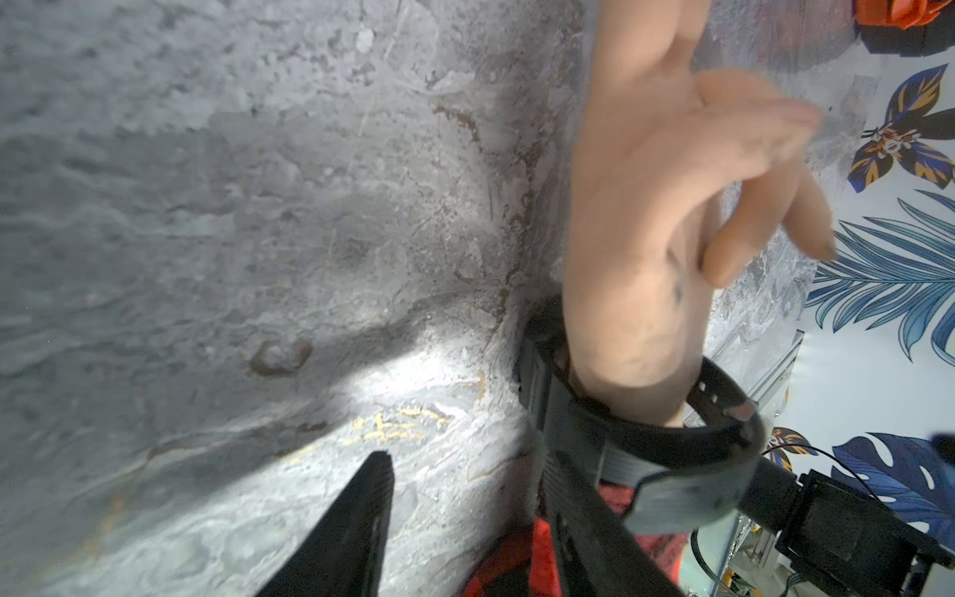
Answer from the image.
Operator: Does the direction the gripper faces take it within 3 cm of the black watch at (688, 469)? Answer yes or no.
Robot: no
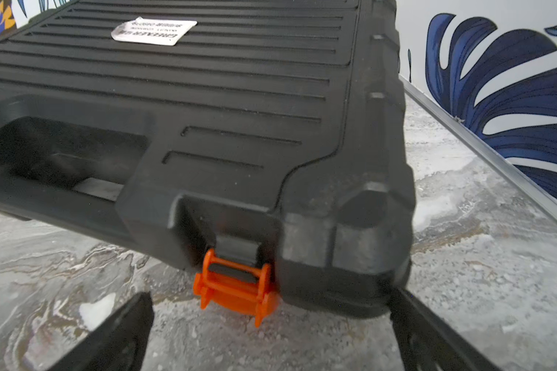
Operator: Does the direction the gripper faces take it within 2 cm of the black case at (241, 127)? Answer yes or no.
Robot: no
